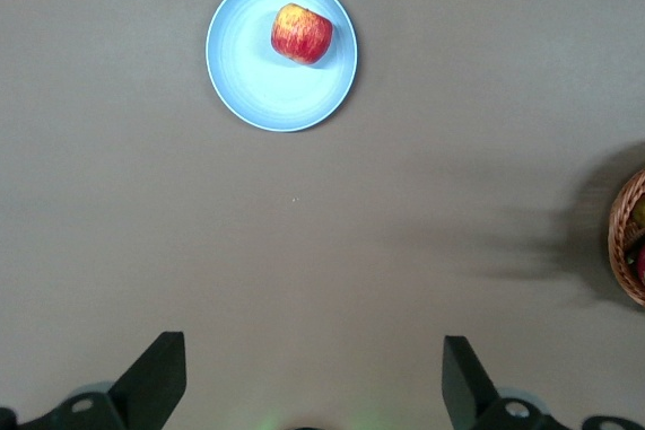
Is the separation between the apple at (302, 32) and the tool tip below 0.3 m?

no

